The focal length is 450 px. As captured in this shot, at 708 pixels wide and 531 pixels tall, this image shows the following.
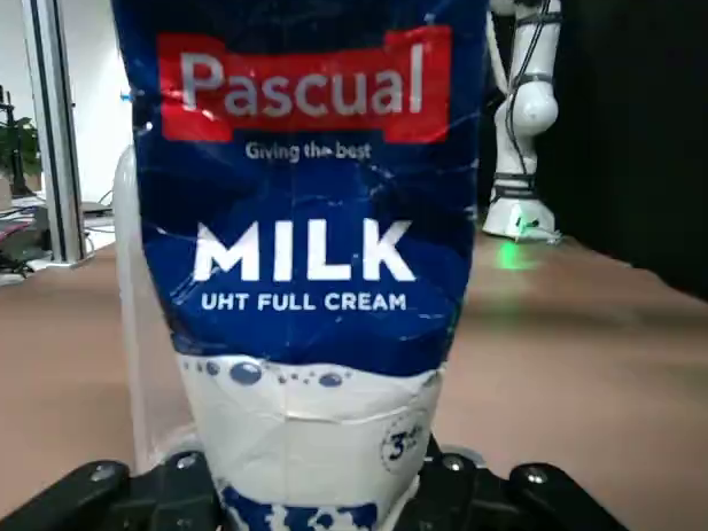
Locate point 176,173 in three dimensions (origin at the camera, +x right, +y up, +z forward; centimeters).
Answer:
(-3.0, 1.5, 7.4)

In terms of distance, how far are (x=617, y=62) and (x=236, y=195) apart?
1324 mm

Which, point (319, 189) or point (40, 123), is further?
point (40, 123)

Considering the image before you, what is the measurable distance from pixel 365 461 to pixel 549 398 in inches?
16.63

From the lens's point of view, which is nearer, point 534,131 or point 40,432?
point 40,432

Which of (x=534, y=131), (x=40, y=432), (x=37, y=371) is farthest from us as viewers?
(x=534, y=131)

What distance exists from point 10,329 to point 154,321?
0.397 metres

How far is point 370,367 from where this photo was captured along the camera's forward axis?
0.079 m

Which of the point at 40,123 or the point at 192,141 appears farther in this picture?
the point at 40,123

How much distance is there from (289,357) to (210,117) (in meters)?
0.042

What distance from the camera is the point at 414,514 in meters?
0.079

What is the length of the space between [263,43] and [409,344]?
0.055m

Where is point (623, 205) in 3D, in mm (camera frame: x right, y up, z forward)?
(663, 147, 1089)

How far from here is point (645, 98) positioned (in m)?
1.020

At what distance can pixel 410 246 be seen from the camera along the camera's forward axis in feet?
0.251

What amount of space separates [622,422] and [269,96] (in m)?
0.461

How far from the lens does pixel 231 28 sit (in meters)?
0.070

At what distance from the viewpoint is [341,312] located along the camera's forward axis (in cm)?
7.7

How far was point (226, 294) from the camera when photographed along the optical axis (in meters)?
0.077

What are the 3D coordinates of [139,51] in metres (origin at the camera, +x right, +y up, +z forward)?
(-0.034, 0.034, 0.070)

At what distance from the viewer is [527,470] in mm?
100

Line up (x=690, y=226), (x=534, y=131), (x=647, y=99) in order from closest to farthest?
1. (x=690, y=226)
2. (x=647, y=99)
3. (x=534, y=131)

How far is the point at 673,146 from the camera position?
93.8cm
